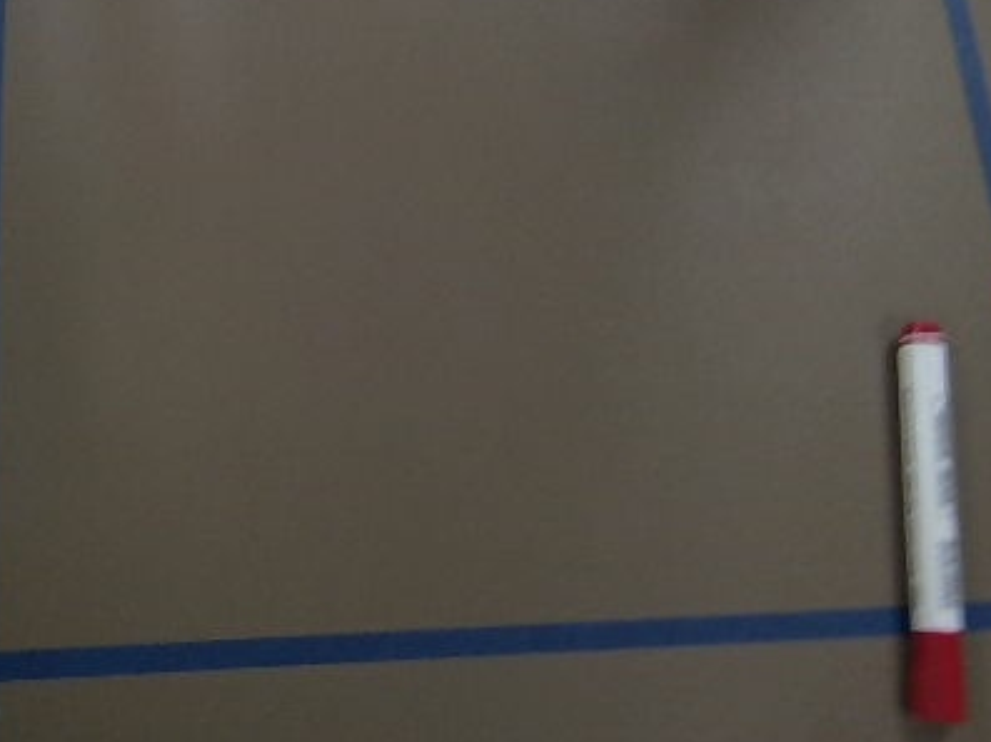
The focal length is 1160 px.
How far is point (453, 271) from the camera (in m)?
0.451
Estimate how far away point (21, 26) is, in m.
0.477
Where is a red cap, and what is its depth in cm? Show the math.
Position in the image: (937, 673)
Edges: (937, 633), (937, 723)
Span in the image = 723 - 633 = 90 px
Actual span: about 3.1 cm
Distance from the camera = focal length * actual span / span in the image = 1160 * 3.1 / 90 = 40.0 cm
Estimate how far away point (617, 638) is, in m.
0.412
